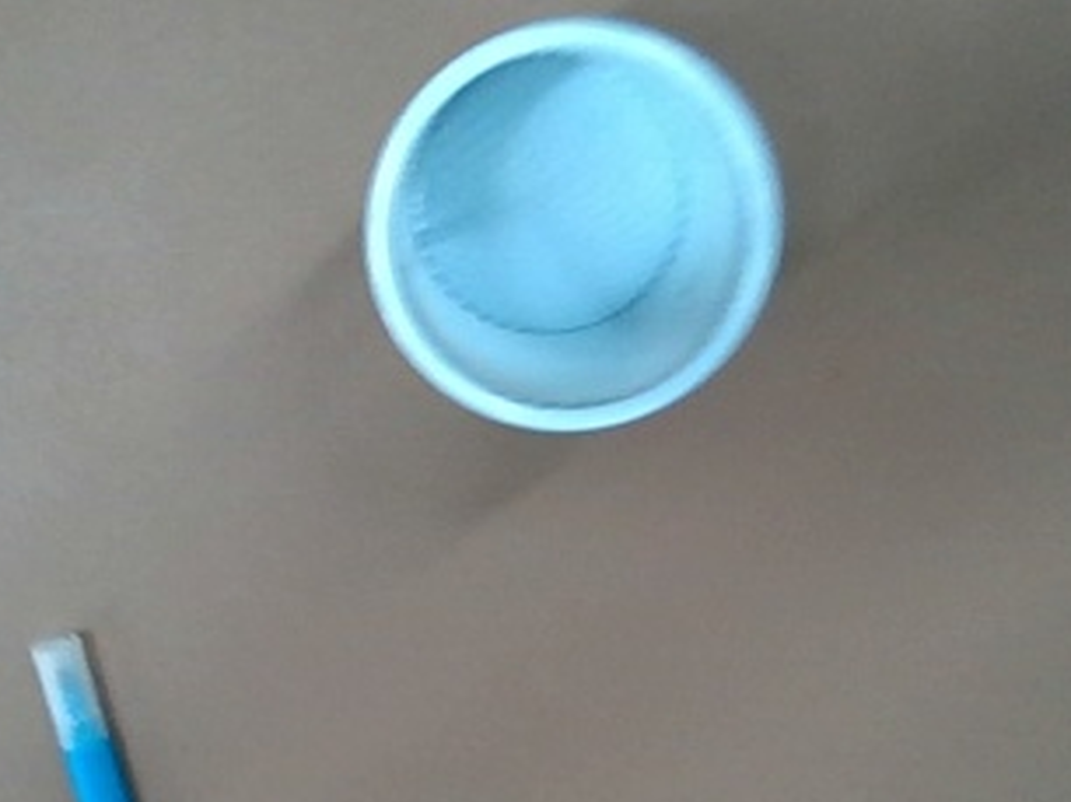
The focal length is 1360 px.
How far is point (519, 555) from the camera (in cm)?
42.5
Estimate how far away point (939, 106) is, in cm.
38.3
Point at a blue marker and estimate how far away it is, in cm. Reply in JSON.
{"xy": [64, 667], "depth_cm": 43.5}
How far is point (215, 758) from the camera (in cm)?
44.8
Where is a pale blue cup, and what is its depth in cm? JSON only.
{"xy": [575, 194], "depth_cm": 38.7}
